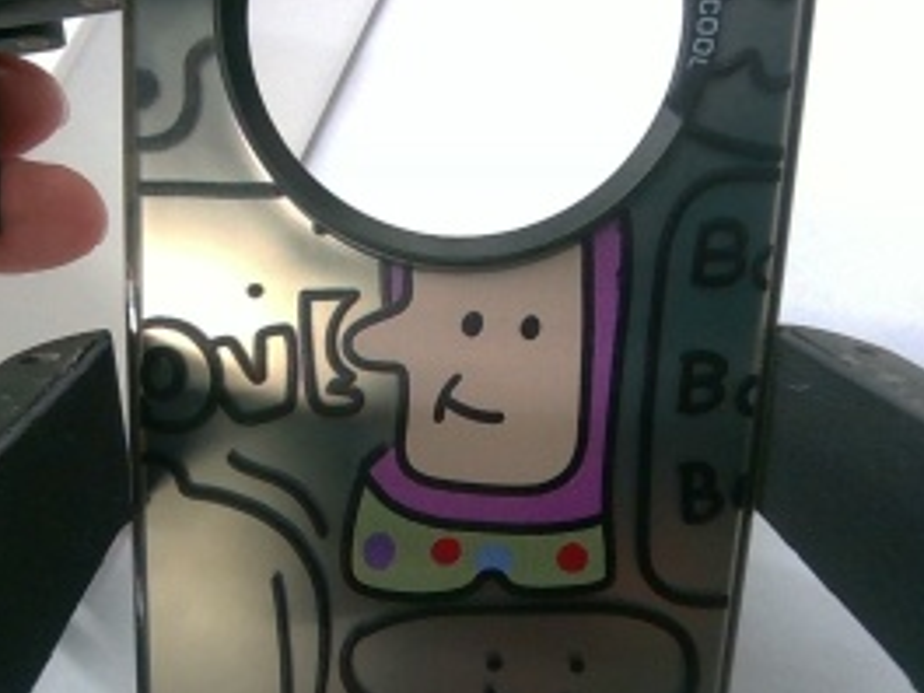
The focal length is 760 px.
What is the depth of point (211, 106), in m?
0.085
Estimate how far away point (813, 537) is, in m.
0.082
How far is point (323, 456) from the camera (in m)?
0.086
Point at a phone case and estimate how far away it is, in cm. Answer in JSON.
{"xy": [449, 411], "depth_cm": 8.5}
